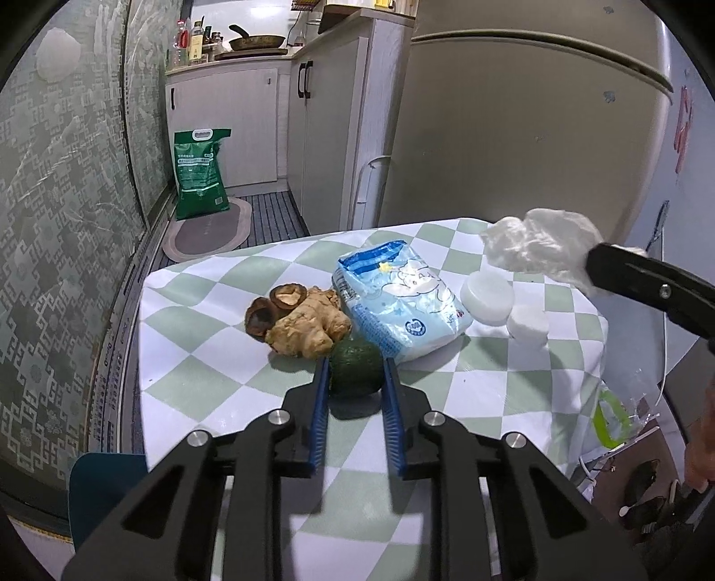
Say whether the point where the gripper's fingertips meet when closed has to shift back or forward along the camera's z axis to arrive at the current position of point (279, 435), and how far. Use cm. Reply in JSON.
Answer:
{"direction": "back", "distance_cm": 6.0}

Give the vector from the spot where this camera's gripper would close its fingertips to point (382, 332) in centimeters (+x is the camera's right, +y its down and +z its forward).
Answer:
(1.4, -1.7, 0.2)

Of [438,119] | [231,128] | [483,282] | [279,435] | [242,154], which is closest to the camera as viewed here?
[279,435]

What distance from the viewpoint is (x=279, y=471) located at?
0.064 meters

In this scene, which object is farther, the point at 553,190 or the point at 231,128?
the point at 231,128

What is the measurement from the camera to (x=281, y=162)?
1.224 m

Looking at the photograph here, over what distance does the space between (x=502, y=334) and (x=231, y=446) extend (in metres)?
0.154

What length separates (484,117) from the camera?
0.772 feet

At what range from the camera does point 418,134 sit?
364mm

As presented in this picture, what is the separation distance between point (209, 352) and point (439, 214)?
34.7 cm

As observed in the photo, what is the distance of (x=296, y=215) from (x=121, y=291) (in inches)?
31.05

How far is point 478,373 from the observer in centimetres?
12.8

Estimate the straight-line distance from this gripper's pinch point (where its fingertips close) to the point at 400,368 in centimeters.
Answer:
2.3

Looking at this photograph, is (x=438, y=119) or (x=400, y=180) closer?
(x=438, y=119)

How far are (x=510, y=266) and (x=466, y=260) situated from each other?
8.8 centimetres

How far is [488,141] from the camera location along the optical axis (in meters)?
0.244

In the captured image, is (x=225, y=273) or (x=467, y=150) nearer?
(x=225, y=273)

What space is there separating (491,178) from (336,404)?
0.279 metres

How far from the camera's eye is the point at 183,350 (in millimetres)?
113

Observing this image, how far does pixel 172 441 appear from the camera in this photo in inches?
3.16

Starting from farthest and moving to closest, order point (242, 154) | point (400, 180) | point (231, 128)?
point (242, 154) → point (231, 128) → point (400, 180)

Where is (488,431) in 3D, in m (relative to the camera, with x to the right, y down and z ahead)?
(0.059, 0.060, 0.100)

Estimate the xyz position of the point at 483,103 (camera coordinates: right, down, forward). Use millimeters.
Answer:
(146, -219, 228)

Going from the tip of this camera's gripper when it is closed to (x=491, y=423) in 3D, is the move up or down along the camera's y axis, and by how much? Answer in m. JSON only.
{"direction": "down", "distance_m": 0.023}

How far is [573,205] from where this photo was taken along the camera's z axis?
17.2 centimetres

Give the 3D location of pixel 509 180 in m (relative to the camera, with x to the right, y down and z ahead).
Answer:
(0.160, -0.120, 0.234)

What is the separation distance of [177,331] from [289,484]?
90 millimetres
